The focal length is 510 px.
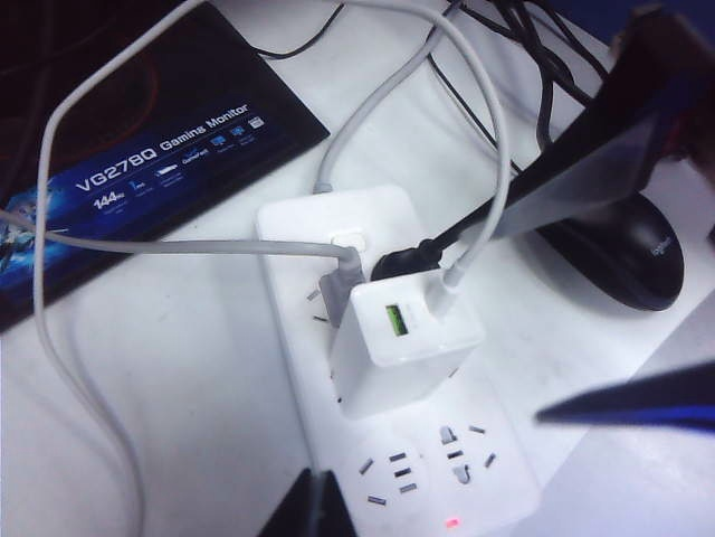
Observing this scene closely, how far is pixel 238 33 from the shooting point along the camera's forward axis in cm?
37.4

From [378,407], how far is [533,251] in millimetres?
167

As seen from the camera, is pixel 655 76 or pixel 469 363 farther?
pixel 469 363

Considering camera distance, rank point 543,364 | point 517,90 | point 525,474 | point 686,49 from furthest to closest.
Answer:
point 517,90
point 543,364
point 525,474
point 686,49

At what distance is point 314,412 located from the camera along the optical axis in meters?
0.221

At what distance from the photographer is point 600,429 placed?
271mm

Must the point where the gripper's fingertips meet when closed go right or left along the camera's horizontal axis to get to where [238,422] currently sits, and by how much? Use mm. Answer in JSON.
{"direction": "left", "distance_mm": 52}

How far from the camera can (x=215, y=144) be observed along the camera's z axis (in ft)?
1.020

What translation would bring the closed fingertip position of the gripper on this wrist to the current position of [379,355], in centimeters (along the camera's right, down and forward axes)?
(1.3, -1.0, 7.2)

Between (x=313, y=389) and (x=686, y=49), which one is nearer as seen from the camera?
(x=686, y=49)

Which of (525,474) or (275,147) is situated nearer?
(525,474)

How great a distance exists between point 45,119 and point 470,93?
0.285 m

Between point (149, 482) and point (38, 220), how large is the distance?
13.5 centimetres

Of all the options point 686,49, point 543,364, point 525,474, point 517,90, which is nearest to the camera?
point 686,49

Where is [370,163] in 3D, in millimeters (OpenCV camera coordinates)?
(2, -71, 338)

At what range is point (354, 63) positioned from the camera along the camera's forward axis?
0.387 m

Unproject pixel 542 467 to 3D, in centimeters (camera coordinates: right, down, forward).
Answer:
(8.8, 9.9, 25.6)

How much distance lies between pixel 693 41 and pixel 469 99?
246 millimetres

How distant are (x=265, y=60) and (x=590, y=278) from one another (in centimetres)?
27.0

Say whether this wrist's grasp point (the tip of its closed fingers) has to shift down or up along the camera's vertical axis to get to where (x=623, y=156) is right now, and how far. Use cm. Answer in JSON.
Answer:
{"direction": "up", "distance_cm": 7.6}

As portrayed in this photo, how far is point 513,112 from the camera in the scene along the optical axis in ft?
1.268

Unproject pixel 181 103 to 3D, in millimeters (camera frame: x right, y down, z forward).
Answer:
(-117, -105, 322)

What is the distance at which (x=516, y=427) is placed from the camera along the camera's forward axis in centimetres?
26.3

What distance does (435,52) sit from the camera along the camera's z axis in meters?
0.411

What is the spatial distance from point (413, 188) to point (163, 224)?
0.155 metres

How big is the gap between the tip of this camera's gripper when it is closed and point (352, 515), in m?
0.122

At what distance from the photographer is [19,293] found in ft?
0.805
